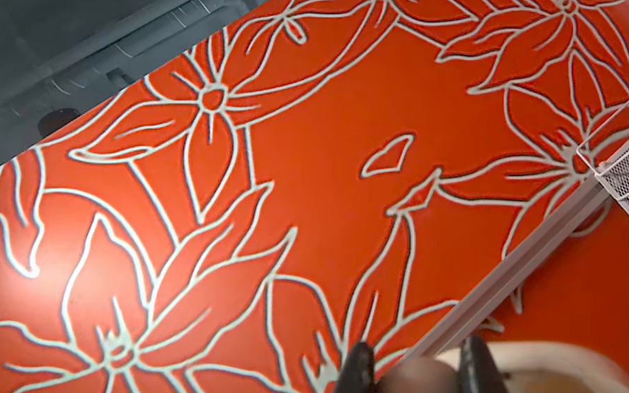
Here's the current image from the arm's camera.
Pick the farther one: pixel <484, 195> or pixel <313, 6>. Tell me briefly. -> Pixel <313, 6> is more distant.
From the camera, how far is pixel <118, 256>? A rough figure will do. Tell me briefly. -> Its depth is about 27 inches.
Is pixel <318, 220> nearer than 33 inches to the camera or not? Return a boolean. -> True
At what distance from the camera does pixel <161, 169> appear? A rough figure will do. Tell me briefly. -> About 27 inches.
How much is the distance from pixel <118, 256> to pixel <318, 220>? A rough figure will do. Tell me briefly. -> 10 inches
Now find how far pixel <484, 195> is from pixel <313, 6>. A rough figure will do. Tell me briefly. -> Roughly 15 inches in a straight line.
What's the distance from my viewpoint to pixel <347, 4>? A rough figure will do. Tell me briefly. -> Its depth is about 28 inches.
How far away does pixel <301, 179> sit from the point where this was shot? A rough figure will do. Tell me briefly. -> It's roughly 26 inches from the lens.
